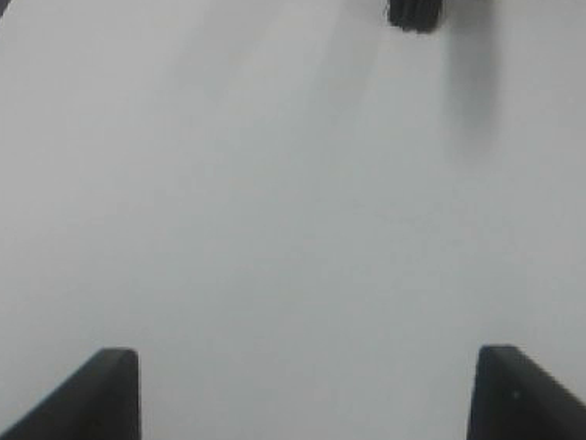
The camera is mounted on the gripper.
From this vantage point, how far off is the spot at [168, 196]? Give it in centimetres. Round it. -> 44
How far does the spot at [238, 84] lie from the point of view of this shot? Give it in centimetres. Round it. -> 50
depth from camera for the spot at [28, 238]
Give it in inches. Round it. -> 17
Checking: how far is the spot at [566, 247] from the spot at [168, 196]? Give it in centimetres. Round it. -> 22
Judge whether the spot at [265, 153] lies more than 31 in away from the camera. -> No
